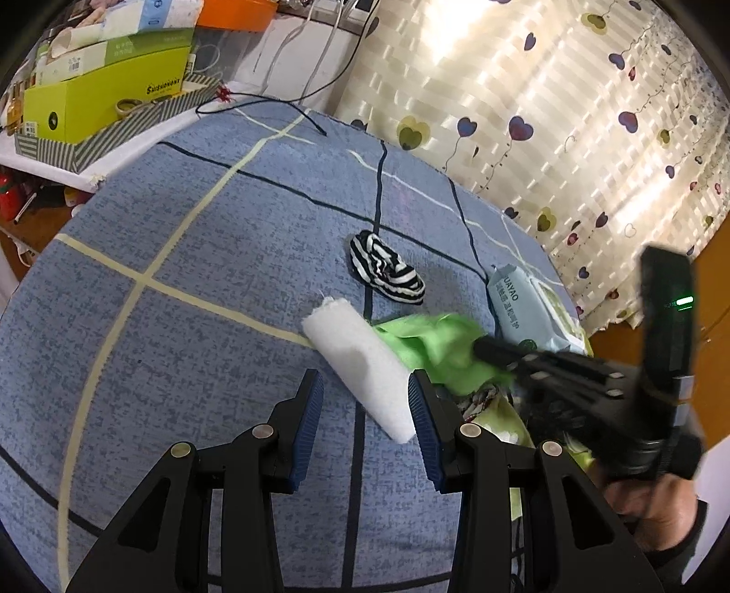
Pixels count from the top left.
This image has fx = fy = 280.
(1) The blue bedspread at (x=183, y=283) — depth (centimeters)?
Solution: about 15.8 cm
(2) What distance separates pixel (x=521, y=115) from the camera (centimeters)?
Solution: about 47.2 cm
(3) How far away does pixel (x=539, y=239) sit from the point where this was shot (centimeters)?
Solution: about 70.4 cm
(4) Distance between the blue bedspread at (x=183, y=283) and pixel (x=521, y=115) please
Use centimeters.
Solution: about 73.1 cm
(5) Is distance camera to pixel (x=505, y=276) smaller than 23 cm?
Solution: no
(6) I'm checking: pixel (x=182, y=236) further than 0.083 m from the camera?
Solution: yes
